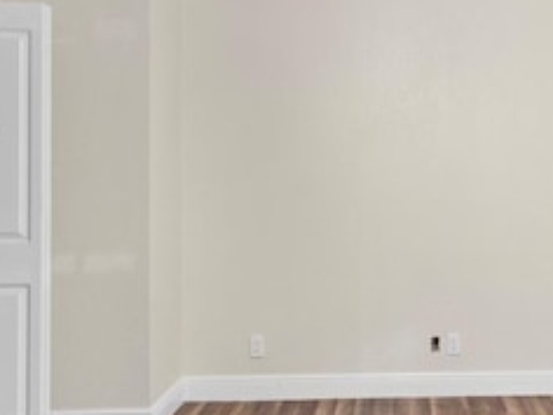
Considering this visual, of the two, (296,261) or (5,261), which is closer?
(5,261)

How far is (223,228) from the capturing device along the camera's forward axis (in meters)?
4.48

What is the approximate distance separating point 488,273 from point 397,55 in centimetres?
144

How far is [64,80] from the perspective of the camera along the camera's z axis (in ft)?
13.1

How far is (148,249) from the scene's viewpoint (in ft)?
13.2

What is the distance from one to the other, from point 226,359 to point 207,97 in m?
1.57

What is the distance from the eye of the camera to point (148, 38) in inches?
154

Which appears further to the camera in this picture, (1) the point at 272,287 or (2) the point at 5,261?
(1) the point at 272,287

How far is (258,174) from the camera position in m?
4.42

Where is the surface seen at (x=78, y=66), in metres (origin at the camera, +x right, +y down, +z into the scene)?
(-0.99, -0.75, 3.97)

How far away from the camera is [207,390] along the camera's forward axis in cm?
454

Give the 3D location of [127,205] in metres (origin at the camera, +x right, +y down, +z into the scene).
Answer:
(-0.73, -0.03, 3.99)

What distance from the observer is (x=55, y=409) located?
415 cm

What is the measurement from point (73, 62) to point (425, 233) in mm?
2158

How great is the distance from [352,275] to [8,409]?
1833 millimetres

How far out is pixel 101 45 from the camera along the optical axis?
395 cm

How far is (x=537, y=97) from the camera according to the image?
4.10 metres

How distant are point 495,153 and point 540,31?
81 centimetres

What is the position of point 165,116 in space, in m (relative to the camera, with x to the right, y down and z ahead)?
(-0.59, -0.52, 4.18)

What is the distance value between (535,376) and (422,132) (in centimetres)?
163
